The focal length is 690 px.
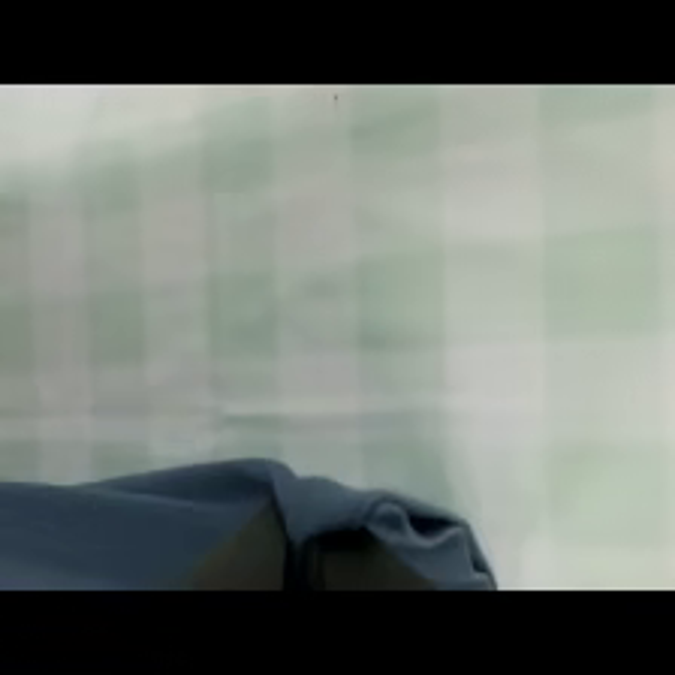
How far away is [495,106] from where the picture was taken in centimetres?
27.8

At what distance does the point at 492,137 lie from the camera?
278mm

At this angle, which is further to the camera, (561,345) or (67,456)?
(67,456)

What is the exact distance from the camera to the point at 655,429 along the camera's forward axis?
0.259m

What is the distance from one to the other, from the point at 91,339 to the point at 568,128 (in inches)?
9.99

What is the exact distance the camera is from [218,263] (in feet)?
1.107

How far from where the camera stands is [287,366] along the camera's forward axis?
32.6cm

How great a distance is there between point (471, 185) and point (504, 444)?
4.22 inches

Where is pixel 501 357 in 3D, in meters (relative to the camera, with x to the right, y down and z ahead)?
(0.085, -0.007, 0.282)

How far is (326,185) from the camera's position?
31.0 cm

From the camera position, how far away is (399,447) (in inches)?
11.90

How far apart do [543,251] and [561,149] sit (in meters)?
0.039

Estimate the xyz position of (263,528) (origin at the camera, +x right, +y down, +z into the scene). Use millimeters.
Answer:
(-7, 36, 162)

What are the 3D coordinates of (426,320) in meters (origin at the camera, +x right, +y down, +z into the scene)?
(0.057, -0.023, 0.295)

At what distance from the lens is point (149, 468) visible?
1.188 feet

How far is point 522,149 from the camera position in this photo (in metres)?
0.274

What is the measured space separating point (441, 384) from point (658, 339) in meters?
0.083

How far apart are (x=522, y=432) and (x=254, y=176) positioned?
6.60 inches

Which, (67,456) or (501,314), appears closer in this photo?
(501,314)

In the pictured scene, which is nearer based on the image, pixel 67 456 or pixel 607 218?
pixel 607 218

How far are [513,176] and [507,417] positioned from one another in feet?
0.318
